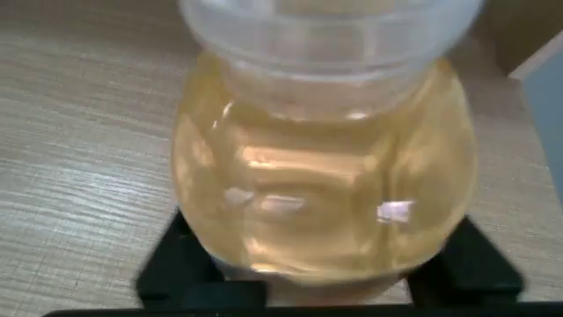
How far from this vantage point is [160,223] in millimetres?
177

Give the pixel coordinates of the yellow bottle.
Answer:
(325,176)

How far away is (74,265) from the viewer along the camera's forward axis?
16.2 centimetres

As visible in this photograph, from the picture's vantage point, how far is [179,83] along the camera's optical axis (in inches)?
8.57

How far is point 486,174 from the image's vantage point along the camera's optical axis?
0.217 metres

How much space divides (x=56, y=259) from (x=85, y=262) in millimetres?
16

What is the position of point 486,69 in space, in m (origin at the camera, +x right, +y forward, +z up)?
(0.192, 0.268, 0.082)

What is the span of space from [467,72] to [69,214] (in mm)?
331

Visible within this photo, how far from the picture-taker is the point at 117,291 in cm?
15.9

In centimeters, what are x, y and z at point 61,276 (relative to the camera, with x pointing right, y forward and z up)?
(-12.3, 15.9, -6.6)

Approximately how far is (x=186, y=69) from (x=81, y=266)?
0.489 ft

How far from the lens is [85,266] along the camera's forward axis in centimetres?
16.2

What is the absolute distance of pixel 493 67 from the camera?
26.9cm

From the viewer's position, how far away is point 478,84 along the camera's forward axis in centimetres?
25.7
